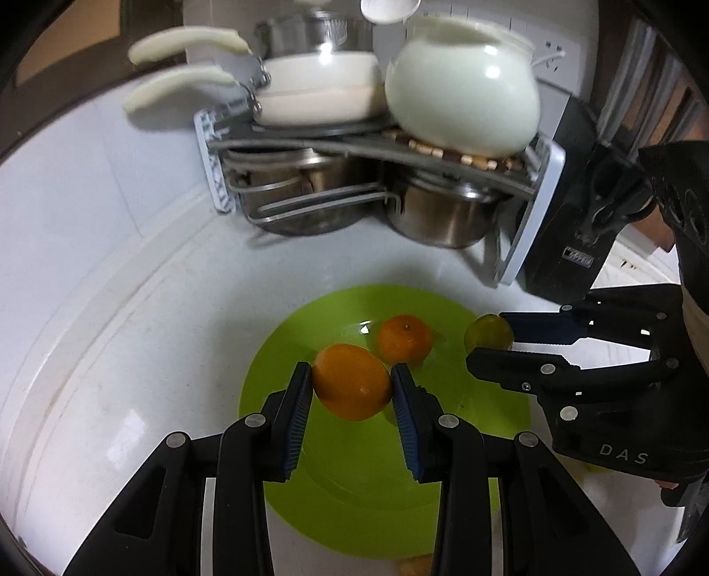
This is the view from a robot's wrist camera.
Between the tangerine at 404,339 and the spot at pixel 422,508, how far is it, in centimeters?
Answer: 12.3 centimeters
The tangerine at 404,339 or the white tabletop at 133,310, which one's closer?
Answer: the tangerine
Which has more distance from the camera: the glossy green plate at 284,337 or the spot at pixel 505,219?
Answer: the spot at pixel 505,219
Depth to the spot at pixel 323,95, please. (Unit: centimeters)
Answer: 21.6 centimeters
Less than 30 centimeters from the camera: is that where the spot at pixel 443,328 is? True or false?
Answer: true
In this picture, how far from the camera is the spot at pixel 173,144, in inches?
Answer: 10.0 inches
